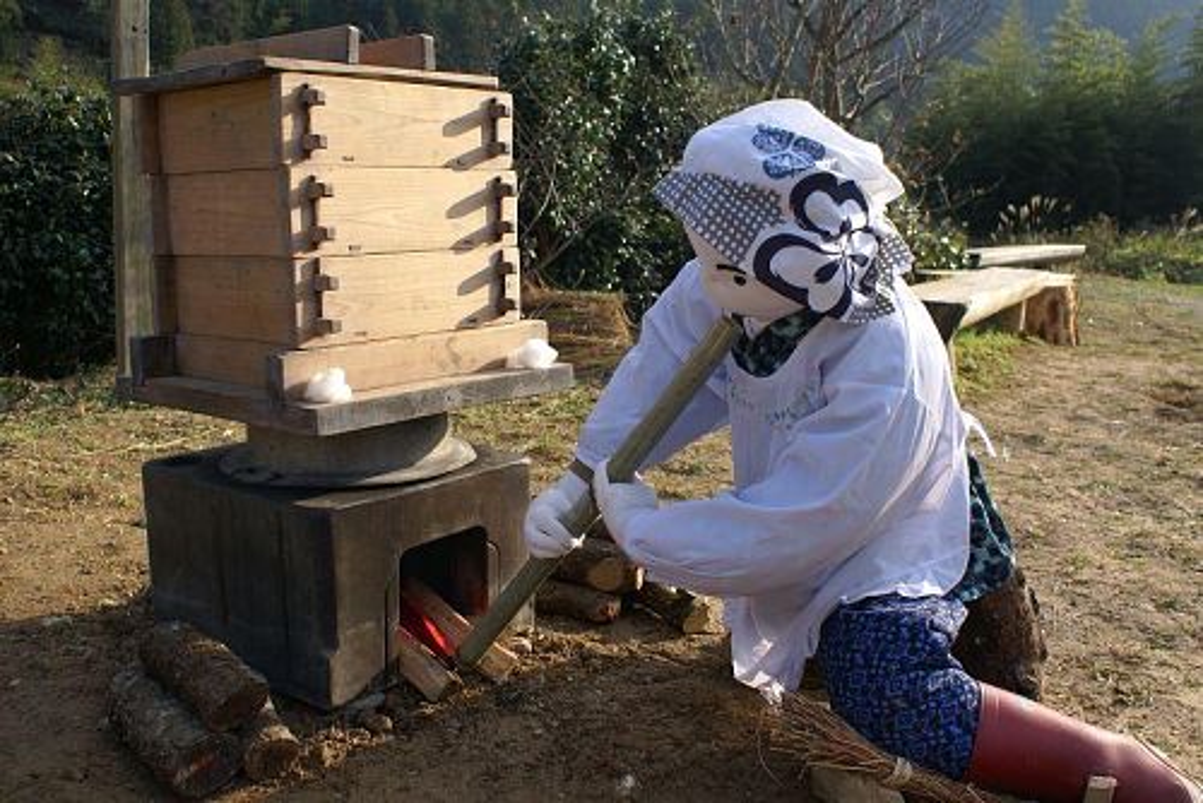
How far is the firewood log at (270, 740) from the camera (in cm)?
254.9
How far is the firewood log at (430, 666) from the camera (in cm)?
289.6
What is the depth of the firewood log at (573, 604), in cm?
340.2
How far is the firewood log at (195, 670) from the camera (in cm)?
261.9
